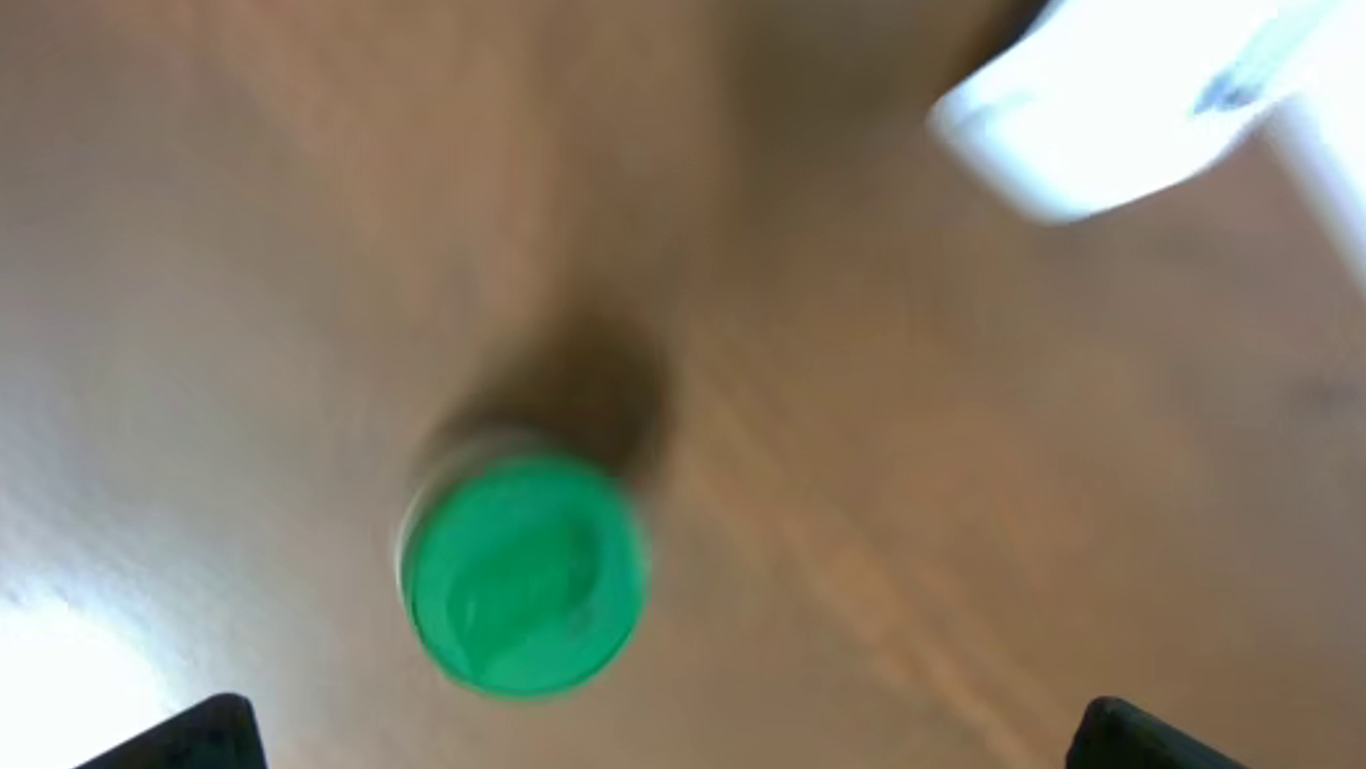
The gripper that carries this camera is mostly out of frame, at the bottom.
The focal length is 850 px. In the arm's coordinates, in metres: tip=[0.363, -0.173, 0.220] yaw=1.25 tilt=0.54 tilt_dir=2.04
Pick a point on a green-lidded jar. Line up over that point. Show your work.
Green-lidded jar: pixel (522, 548)
Spot straight below the gripper: (437, 521)
Offset right in the image ~ 0.021 m
Offset up in the image ~ -0.006 m
Image right, in the arm's axes = (cos(yaw), sin(yaw)) = (cos(1.25), sin(1.25)) = (0.315, 0.949)
Image up, in the arm's axes = (-sin(yaw), cos(yaw)) = (-0.949, 0.315)
Move = offset right * image right + offset up * image up = 0.021 * (0.315, 0.949) + (-0.006) * (-0.949, 0.315) = (0.012, 0.018) m
Goal = tip + move = (0.363, -0.173) + (0.012, 0.018) = (0.375, -0.155) m
Distance to move = sqrt(0.012**2 + 0.018**2) = 0.022 m
Lined up before moving (within 0.02 m)? 0.022 >= 0.02, so no
